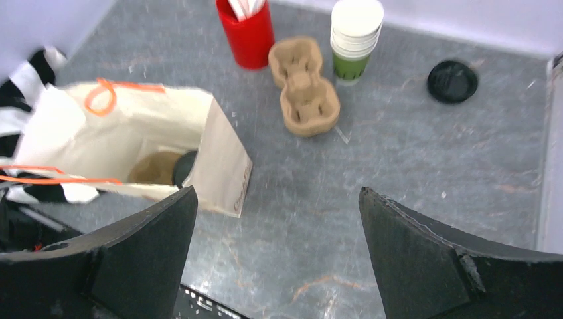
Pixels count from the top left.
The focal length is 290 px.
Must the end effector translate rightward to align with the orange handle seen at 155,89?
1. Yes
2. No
2
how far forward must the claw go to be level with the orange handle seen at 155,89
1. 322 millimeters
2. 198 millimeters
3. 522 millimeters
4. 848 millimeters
2
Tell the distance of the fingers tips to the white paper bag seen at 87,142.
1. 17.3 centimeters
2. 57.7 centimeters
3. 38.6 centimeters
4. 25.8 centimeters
3
